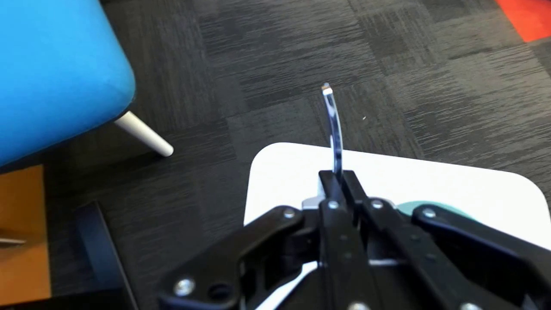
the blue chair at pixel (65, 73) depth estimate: 62.6 cm
